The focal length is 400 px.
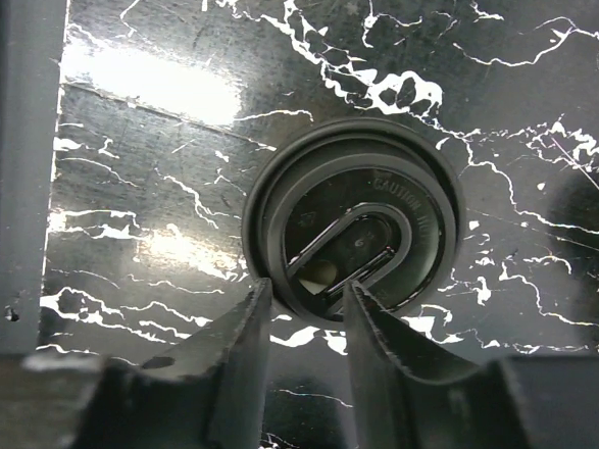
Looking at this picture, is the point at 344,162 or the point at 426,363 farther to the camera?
the point at 344,162

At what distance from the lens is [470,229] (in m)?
0.262

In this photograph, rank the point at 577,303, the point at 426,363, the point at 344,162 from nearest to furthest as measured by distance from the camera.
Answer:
the point at 426,363 < the point at 344,162 < the point at 577,303

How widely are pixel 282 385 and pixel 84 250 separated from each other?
0.167 m

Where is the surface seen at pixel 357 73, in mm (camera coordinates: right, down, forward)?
(33, -84, 223)

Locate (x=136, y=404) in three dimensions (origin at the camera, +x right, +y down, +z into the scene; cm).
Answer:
(-1.7, 1.8, 4.1)

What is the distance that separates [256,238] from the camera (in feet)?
0.503

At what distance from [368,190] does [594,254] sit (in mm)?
232

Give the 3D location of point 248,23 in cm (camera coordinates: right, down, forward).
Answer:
(-2.7, -10.5, 21.2)

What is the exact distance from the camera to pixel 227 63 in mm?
218

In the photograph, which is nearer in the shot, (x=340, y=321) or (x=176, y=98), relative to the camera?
(x=340, y=321)

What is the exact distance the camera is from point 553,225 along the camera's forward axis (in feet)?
0.867

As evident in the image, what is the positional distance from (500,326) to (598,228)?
0.314 ft

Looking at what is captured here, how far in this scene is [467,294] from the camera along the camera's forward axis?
27.9cm

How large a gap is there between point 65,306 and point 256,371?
0.216 m

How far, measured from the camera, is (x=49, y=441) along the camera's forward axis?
0.030 meters

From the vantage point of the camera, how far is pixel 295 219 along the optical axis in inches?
5.56

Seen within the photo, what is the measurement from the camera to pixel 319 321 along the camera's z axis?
15.5 centimetres

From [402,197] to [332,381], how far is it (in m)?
0.204

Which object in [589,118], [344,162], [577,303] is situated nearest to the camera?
[344,162]

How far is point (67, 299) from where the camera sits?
0.858 feet

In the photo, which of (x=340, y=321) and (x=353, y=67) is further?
(x=353, y=67)

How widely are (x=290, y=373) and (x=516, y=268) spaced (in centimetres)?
18.0
